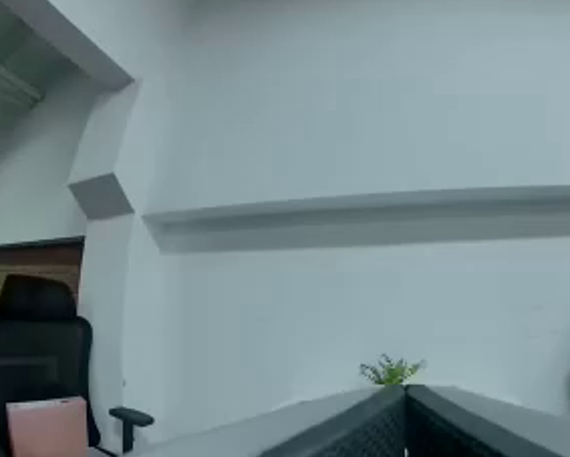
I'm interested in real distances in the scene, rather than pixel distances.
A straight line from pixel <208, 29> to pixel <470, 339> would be 2.131 metres long.
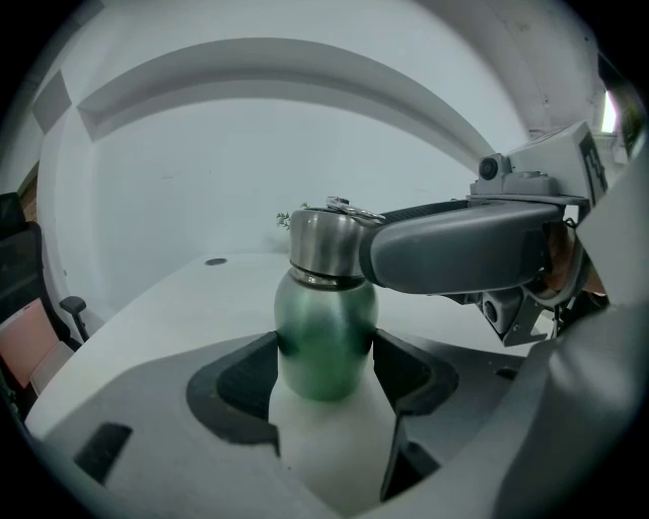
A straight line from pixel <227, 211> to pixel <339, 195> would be 0.401 metres long.
